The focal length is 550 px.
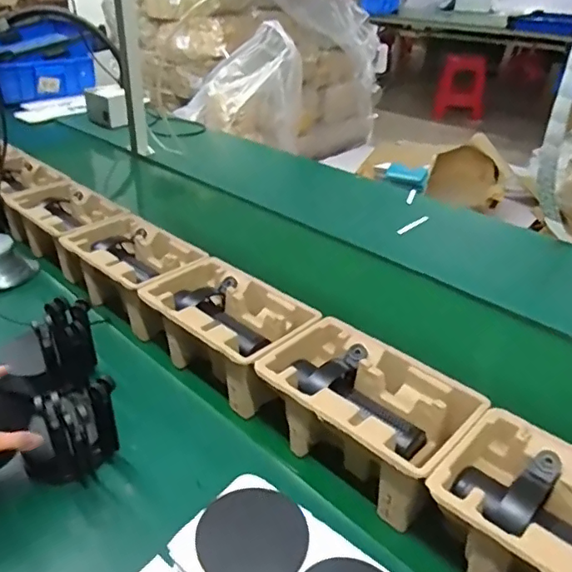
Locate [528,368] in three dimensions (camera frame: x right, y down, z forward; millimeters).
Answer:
(424, 144, 992)

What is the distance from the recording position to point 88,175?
199.8 cm

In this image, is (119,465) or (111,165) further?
(111,165)

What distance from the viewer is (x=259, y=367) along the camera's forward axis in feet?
2.095

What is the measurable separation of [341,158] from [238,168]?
1.227m

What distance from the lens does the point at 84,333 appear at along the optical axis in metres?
0.693

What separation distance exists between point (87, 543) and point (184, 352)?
0.265 m

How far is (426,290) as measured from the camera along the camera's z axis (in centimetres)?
111.2

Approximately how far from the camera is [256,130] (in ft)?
6.232

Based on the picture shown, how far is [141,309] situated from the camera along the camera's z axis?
81.9 centimetres

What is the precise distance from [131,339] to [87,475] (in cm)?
24.6

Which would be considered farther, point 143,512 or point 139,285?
point 139,285

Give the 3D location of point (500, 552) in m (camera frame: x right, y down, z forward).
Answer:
(0.180, 0.224, 0.479)

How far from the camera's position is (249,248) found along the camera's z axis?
1779 millimetres

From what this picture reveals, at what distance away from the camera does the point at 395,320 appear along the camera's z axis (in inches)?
46.61

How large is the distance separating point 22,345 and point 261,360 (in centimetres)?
37.5

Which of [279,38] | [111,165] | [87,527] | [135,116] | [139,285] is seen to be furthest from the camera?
[111,165]

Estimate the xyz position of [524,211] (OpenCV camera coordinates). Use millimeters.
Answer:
(937, -296, 2207)

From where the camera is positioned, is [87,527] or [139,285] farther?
[139,285]

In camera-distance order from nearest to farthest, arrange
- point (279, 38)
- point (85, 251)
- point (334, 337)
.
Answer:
1. point (334, 337)
2. point (85, 251)
3. point (279, 38)

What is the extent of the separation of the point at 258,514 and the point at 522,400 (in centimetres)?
66.6

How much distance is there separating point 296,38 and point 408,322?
178.8 centimetres

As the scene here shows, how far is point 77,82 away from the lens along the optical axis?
2.129 metres
